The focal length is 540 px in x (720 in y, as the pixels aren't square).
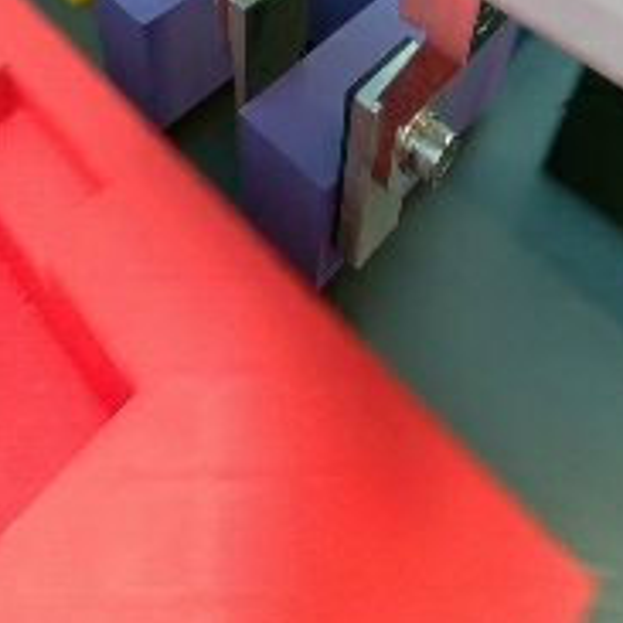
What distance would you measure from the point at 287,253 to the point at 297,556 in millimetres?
95

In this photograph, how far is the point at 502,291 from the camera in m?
0.17

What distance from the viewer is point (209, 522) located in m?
0.08

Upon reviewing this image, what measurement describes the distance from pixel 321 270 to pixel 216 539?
8.9 cm

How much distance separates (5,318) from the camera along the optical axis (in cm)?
14.0

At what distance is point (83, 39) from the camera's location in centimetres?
20.9

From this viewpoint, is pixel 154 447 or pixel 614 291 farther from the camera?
pixel 614 291

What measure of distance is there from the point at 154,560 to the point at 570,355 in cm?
12.9

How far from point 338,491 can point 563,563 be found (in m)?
0.03

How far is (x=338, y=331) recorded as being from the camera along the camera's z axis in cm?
9.1

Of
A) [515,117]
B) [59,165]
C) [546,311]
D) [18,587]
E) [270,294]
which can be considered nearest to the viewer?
[18,587]

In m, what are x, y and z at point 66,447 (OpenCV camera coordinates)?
(-0.059, 0.025, 0.126)

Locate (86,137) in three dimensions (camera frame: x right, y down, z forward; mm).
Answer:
(-47, -27, 108)

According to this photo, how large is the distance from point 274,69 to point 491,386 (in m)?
0.09

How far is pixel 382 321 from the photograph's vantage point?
6.23 inches

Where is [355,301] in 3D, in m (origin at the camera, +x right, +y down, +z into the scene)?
(0.013, -0.002, 0.161)

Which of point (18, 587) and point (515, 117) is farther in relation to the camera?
point (515, 117)

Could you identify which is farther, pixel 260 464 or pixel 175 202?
pixel 175 202

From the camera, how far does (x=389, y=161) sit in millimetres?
122

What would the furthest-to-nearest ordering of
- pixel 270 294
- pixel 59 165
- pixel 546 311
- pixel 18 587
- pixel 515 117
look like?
pixel 515 117
pixel 546 311
pixel 59 165
pixel 270 294
pixel 18 587

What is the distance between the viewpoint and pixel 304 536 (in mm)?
76

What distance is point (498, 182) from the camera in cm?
18.7
